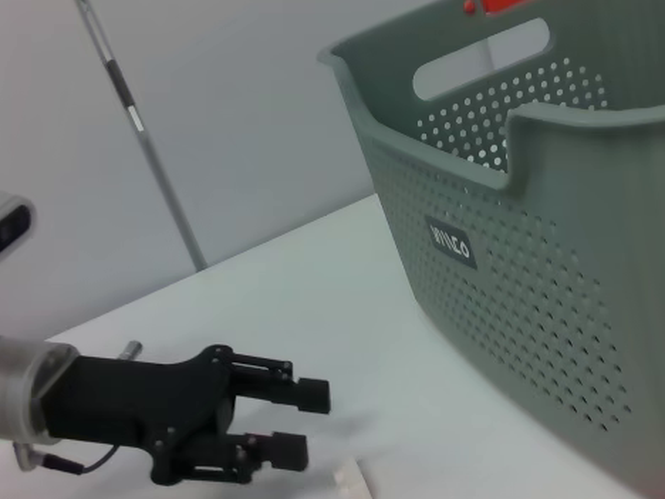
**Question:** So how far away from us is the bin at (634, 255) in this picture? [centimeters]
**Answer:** roughly 30.9 cm

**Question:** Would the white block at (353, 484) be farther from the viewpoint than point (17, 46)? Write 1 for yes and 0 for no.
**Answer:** 0

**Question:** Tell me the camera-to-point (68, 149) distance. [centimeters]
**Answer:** roughly 79.9 cm

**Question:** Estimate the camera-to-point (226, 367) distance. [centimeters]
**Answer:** roughly 47.8 cm

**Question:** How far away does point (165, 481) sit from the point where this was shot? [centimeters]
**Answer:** roughly 44.4 cm

